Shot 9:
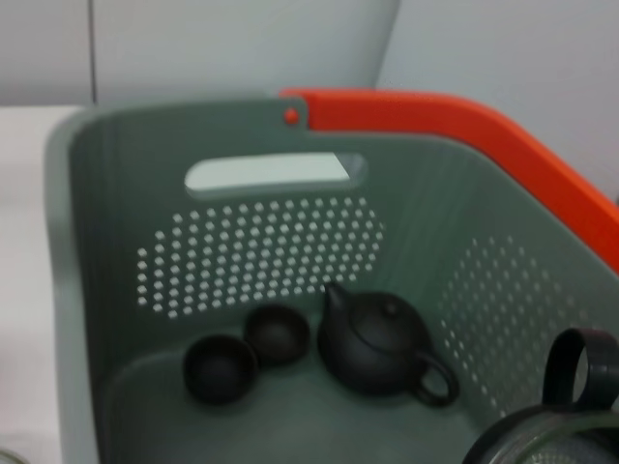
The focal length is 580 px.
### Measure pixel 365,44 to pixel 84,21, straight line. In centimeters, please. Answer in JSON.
{"estimate_cm": 31.8}

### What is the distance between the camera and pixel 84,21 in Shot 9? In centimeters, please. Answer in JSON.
{"estimate_cm": 59.6}

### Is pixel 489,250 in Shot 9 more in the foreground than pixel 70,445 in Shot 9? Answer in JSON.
{"estimate": false}

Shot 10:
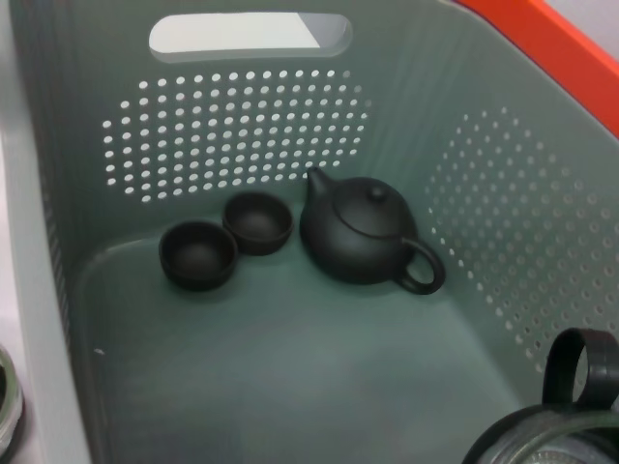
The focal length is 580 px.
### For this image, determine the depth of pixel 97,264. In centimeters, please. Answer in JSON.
{"estimate_cm": 36.6}

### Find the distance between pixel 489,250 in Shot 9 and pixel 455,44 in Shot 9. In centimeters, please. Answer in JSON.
{"estimate_cm": 29.7}

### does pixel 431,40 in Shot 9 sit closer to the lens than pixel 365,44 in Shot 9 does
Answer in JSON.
{"estimate": true}

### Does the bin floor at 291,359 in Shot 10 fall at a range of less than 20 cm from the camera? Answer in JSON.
{"estimate": false}

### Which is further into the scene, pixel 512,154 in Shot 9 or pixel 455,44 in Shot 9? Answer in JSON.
{"estimate": "pixel 455,44 in Shot 9"}

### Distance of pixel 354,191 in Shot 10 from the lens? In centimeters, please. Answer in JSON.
{"estimate_cm": 37.8}

